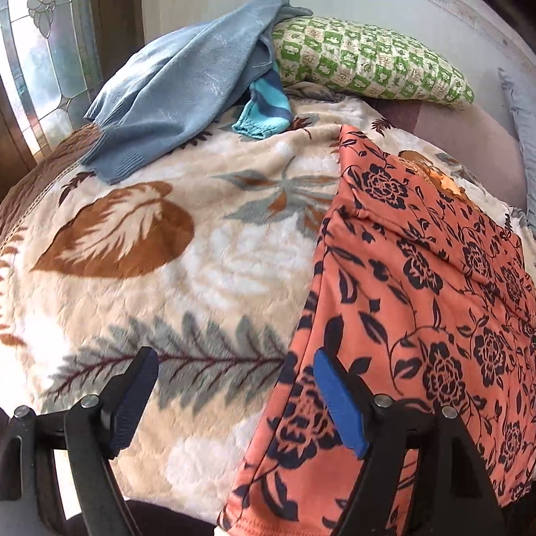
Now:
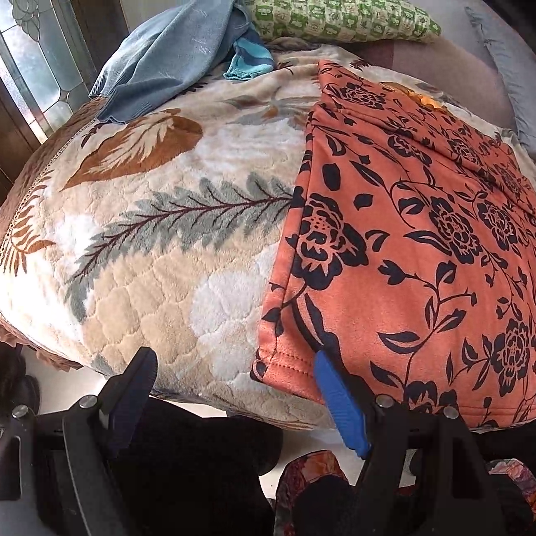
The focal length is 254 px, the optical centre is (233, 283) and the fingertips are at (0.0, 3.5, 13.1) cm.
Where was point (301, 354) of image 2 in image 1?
[262, 521]
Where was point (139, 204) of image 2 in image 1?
[113, 332]
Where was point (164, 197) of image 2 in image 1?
[141, 330]
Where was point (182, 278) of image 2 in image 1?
[159, 434]
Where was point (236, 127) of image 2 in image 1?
[234, 227]
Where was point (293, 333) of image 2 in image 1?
[258, 505]
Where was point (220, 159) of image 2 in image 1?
[209, 285]
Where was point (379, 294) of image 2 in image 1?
[345, 470]
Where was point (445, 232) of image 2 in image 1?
[433, 389]
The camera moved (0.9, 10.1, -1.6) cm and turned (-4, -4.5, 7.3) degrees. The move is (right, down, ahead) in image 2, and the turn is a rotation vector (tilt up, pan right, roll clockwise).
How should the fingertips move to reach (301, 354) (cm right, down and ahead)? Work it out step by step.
Match in image 1: (262, 521)
Lens distortion: too large to triangulate
Depth by eye ~ 13.1 cm
Right of the camera ~ 3.7 cm
Down from the camera ~ 3.9 cm
Offset = (right, down, depth) - fingertips = (3.7, 3.9, 13.1) - (0.0, 3.5, 13.1) = (3.7, 0.4, 0.0) cm
Between the fingers? maybe
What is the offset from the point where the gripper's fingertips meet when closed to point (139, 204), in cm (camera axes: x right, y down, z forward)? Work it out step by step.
Match in image 1: (113, 332)
Lens distortion: too large to triangulate
Depth by eye ~ 19.7 cm
Right of the camera ~ -8.0 cm
Down from the camera ~ -6.7 cm
Offset = (right, down, depth) - fingertips = (-8.0, -6.7, 19.7) - (0.0, 3.5, 13.1) = (-8.0, -10.2, 6.6) cm
Between the fingers? no
